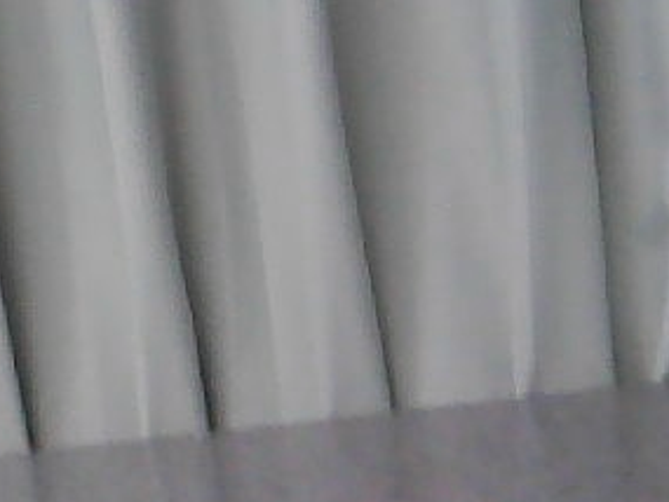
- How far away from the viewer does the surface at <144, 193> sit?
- About 30.7 inches.
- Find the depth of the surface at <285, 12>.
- About 30.4 inches.
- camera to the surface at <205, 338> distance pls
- About 32.1 inches.
